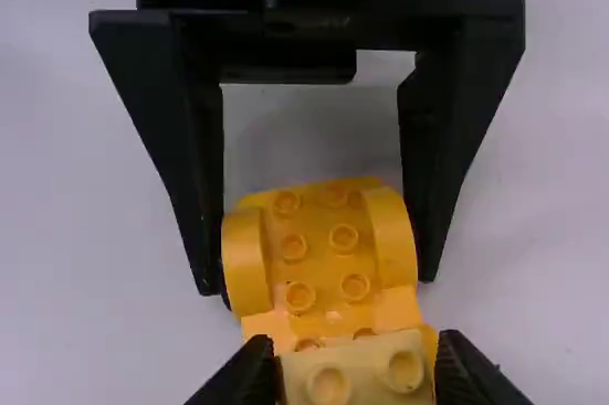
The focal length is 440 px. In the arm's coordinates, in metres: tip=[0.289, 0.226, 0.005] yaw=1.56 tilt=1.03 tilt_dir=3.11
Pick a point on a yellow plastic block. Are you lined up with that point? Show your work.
Yellow plastic block: pixel (357, 397)
Where the gripper would land, going straight down: (357, 361)
Offset right in the image ≈ 0.000 m
Offset up in the image ≈ -0.007 m
Image right, in the arm's axes = (cos(yaw), sin(yaw)) = (cos(1.56), sin(1.56)) = (0.011, 1.000)
Image up, in the arm's axes = (-sin(yaw), cos(yaw)) = (-1.000, 0.011)
Move = offset right × image right + offset up × image up = 0.000 × (0.011, 1.000) + (-0.007) × (-1.000, 0.011) = (0.007, 0.000) m
Target = tip + move = (0.289, 0.226) + (0.007, 0.000) = (0.296, 0.226) m
Length of the move = √(0.007² + 0.000²) = 0.007 m
Lined up (within 0.02 m)? 0.007 < 0.02, so yes
